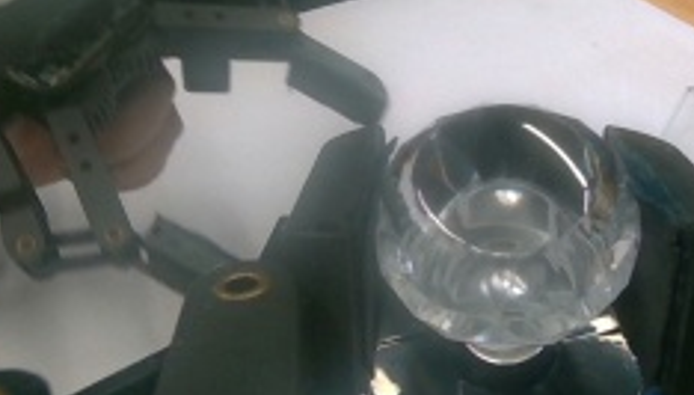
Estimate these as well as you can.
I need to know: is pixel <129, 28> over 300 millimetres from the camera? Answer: No
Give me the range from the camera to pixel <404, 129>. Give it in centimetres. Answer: Around 40.4 centimetres.
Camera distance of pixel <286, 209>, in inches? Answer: Somewhere near 14.3 inches.
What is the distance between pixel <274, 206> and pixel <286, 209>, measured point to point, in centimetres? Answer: It comes to 0.7 centimetres.
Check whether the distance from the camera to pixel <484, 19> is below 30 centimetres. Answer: No
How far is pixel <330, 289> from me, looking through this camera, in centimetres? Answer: Approximately 7.7 centimetres.
